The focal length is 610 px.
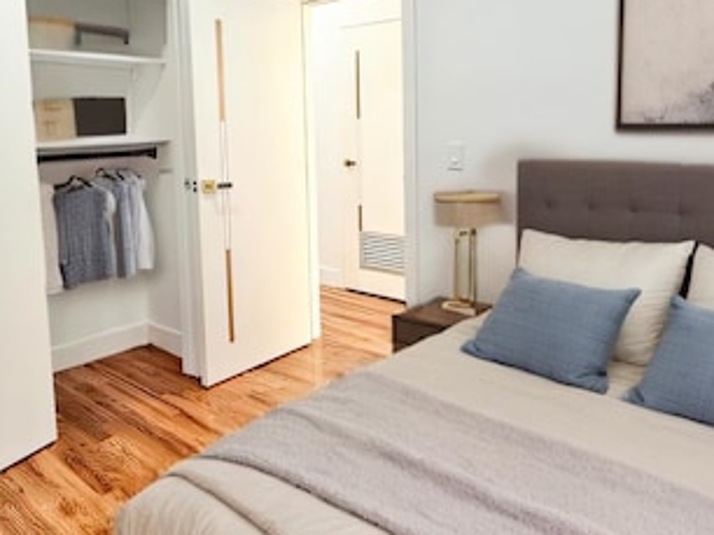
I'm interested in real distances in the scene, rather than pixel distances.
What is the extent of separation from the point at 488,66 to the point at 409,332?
1234mm

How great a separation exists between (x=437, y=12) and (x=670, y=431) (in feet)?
6.60

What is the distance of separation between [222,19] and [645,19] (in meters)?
1.99

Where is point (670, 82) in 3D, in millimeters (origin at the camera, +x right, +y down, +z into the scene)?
(1166, -694, 2159)

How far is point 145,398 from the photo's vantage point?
3.19m

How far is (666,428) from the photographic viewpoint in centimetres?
161

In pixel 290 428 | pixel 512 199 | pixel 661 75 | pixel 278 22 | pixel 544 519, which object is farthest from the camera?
pixel 278 22

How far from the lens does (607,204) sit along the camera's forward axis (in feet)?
7.54

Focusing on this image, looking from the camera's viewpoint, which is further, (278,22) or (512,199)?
(278,22)

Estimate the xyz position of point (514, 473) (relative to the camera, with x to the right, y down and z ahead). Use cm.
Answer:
(35, 43, 141)

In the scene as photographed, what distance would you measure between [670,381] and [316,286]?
239 cm

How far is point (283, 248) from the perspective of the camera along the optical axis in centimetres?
355

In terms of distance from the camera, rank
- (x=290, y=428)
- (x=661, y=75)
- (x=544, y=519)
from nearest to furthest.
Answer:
(x=544, y=519)
(x=290, y=428)
(x=661, y=75)

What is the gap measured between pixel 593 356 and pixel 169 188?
253cm

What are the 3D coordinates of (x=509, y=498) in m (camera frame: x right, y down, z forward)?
(0.31, 0.44, 1.29)

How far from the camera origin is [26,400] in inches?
103

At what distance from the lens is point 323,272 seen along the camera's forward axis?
202 inches

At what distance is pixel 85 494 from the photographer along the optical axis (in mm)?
2446

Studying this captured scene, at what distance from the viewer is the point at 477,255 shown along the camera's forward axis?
2894 mm

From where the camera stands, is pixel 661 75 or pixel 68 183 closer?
pixel 661 75

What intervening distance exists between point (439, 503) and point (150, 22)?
300 centimetres

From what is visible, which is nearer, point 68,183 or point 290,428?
point 290,428

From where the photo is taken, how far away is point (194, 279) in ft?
10.6
